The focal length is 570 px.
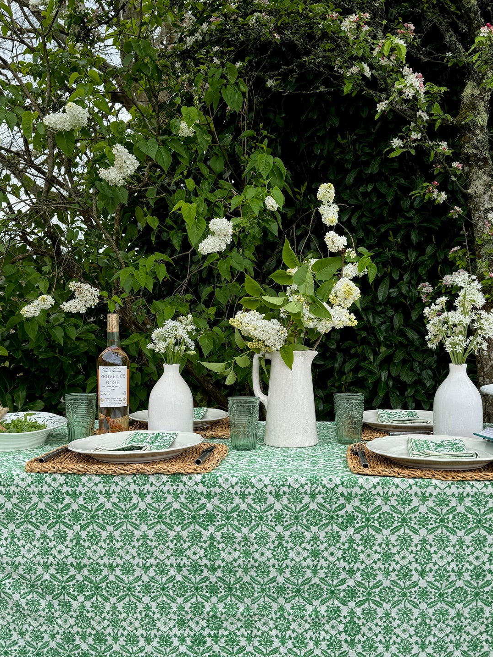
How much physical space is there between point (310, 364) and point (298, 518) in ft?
1.35

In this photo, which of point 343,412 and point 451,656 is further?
point 343,412

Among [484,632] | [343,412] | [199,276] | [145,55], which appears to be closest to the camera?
[484,632]

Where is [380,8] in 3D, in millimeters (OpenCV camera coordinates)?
(506, -1203, 2180)

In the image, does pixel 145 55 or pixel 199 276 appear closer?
pixel 145 55

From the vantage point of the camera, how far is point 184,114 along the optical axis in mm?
1917

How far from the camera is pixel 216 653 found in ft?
3.53

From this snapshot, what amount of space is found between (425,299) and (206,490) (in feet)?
4.36

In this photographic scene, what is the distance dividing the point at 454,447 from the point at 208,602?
0.58 meters

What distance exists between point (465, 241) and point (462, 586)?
58.2 inches

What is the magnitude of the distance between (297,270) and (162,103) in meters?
1.42

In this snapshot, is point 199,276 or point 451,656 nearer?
point 451,656

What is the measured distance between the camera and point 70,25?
2097 mm

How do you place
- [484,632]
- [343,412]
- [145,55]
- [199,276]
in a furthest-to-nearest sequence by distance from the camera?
[199,276] > [145,55] > [343,412] > [484,632]

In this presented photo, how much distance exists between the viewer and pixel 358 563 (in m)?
1.05

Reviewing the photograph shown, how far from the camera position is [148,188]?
213cm

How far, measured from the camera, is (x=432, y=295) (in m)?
2.26

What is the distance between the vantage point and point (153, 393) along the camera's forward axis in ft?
4.79

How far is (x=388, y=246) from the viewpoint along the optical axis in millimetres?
2390

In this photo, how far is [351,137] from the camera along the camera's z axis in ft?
7.92

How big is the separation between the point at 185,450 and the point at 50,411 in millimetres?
1296

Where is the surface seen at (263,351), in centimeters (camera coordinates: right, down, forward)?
(4, 6, 138)

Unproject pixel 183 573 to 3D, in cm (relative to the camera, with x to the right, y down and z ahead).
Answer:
(-12, 48, 109)
